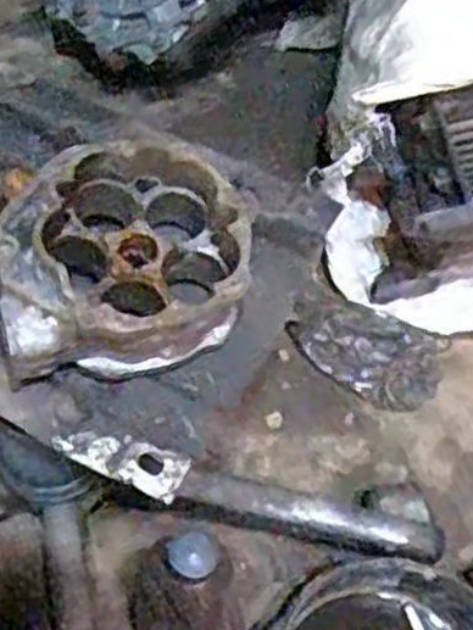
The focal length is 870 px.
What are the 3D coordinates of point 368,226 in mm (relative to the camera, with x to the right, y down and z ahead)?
(143, -98, 963)

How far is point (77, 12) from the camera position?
897mm

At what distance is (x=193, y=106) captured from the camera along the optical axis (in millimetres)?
1038

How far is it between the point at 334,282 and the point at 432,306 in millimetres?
103

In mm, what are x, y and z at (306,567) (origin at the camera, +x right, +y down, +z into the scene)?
(59, 217, 775)

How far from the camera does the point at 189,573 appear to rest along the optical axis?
54.4 centimetres

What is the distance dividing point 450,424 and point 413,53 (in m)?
0.35

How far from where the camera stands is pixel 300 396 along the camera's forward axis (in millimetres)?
853

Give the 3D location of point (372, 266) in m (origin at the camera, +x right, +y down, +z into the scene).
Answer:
(0.145, -0.053, 0.950)

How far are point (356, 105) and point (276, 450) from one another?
327 mm

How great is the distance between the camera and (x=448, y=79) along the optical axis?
0.75 m

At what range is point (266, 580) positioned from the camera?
2.507 feet

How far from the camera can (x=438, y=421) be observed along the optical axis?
2.791 ft

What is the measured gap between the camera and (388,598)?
76.7 centimetres

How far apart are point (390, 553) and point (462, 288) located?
12.60 inches

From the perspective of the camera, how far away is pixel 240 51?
39.80 inches

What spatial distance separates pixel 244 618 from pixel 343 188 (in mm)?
397
